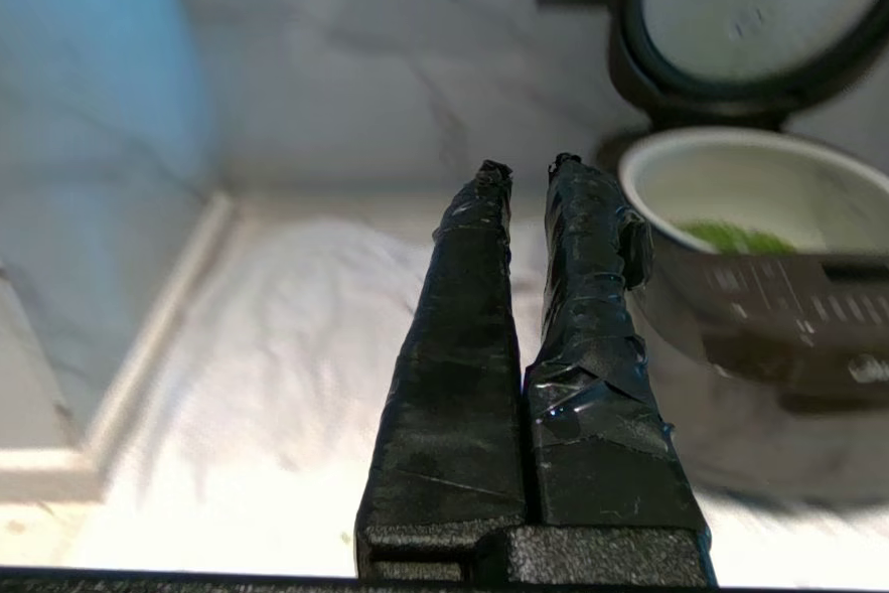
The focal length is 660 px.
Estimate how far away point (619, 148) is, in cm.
65.7
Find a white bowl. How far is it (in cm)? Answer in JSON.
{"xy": [754, 179], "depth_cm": 65.7}
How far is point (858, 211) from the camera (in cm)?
58.9
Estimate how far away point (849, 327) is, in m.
0.40
